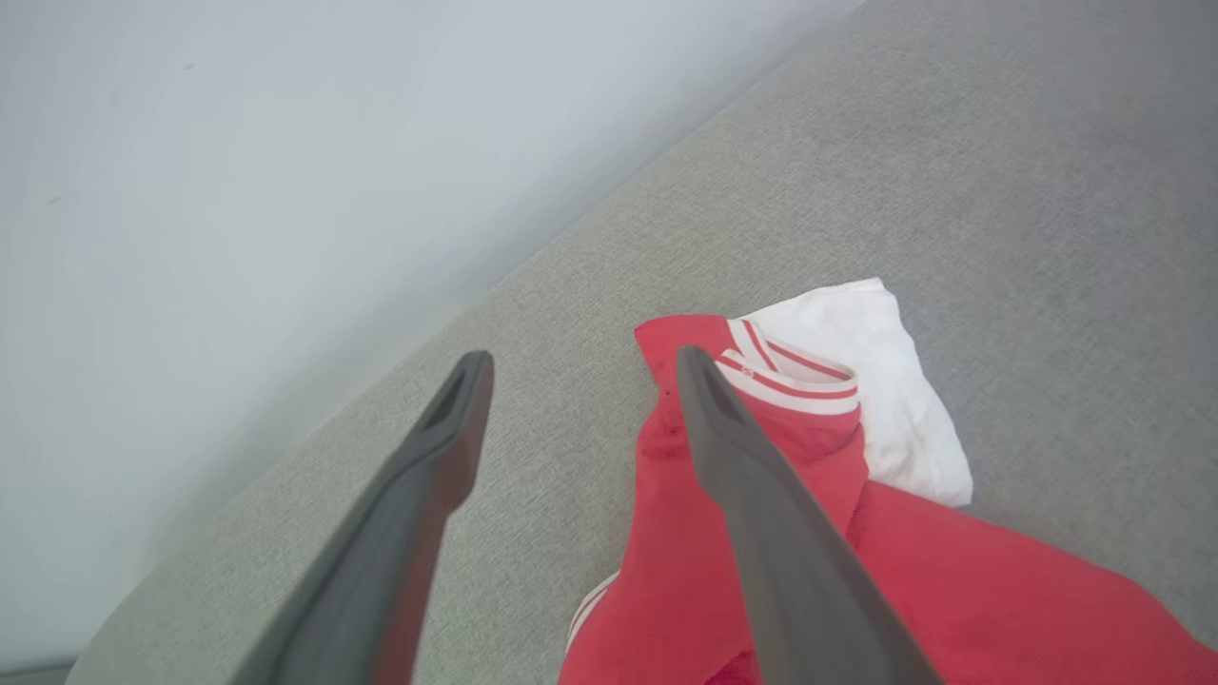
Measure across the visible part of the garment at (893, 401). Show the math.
Physical size ≈ 13.2 cm
Endpoints: (808, 292), (970, 499)
Size in the image = √((970 - 808)² + (499 - 292)²) = 263 px
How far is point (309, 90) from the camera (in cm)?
32.0
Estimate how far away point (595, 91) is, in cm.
46.7
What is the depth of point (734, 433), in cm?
7.9
